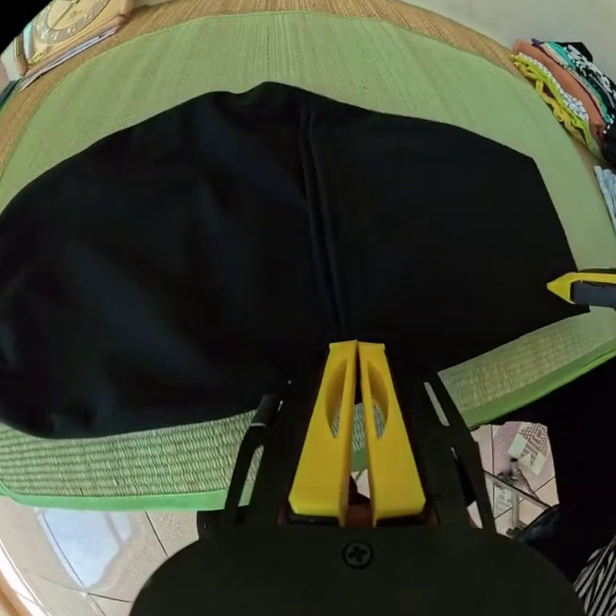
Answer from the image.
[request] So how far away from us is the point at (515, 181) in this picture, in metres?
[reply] ~0.248 metres
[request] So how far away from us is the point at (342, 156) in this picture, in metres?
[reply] ~0.222 metres
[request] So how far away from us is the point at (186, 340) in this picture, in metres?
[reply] ~0.168 metres
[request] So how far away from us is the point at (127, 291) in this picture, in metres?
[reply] ~0.168 metres
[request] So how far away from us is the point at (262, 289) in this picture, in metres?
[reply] ~0.190 metres
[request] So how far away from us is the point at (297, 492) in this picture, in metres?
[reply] ~0.059 metres
